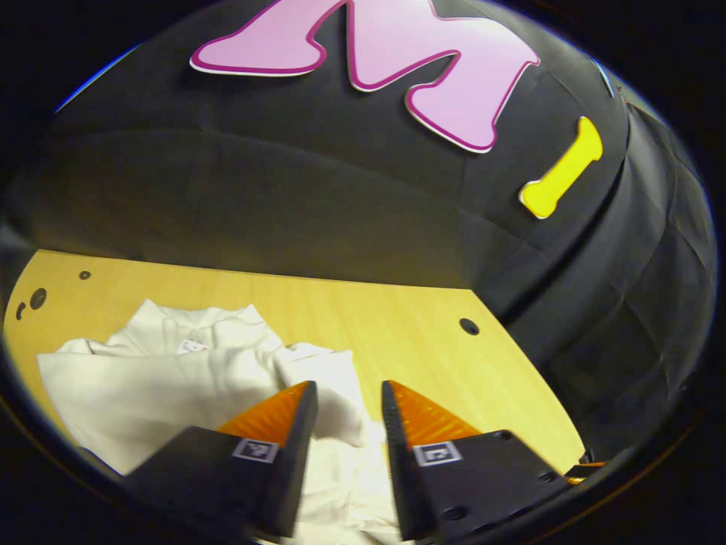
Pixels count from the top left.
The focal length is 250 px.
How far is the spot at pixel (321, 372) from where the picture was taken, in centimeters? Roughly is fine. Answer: ~27 cm
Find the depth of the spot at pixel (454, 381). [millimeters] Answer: ~328 mm
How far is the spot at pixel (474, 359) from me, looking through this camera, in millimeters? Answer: ~390 mm
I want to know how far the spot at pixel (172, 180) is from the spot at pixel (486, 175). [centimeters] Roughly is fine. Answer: ~39 cm
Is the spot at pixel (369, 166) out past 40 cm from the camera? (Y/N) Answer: N
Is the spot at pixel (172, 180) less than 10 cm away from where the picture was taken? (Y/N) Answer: N
